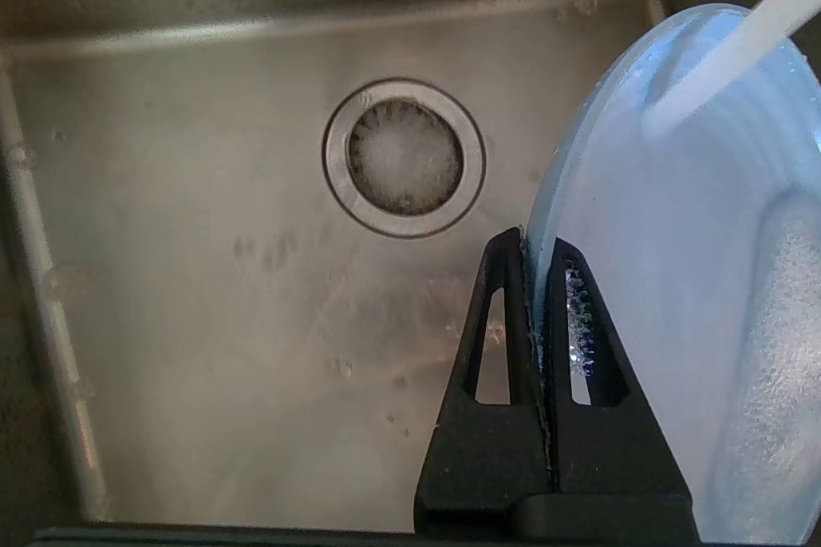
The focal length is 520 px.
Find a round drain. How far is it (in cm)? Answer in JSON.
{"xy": [402, 143], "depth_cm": 35.2}
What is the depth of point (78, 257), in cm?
29.3
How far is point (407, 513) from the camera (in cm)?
33.9
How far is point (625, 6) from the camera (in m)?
0.40
